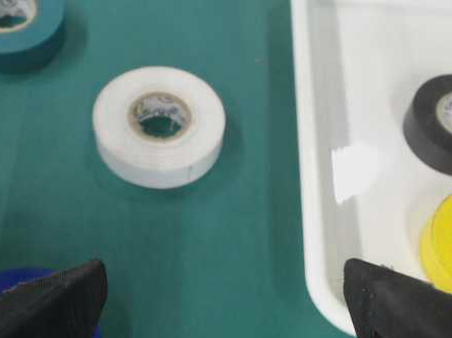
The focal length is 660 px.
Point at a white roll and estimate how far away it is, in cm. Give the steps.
Position in the image: (158, 116)
Opposite edges: (94, 128), (223, 128)
Span in pixels = 223 - 94 = 129 px
Real span ~ 7.3 cm
Distance from the camera = focal length * real span / span in pixels = 660 * 7.3 / 129 = 37.3 cm
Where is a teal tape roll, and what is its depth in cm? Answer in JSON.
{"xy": [6, 36], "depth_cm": 39.7}
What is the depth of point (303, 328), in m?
0.345
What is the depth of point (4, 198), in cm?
36.4
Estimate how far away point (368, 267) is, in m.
0.142
